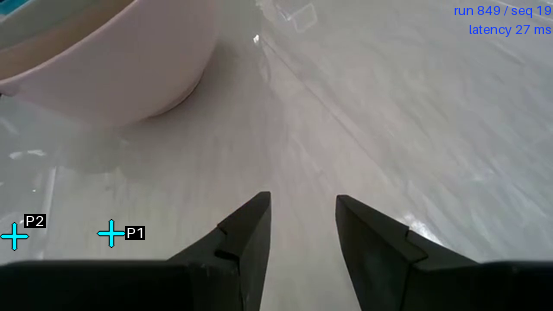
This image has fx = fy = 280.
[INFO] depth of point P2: 0.25 meters
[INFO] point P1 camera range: 0.21 meters
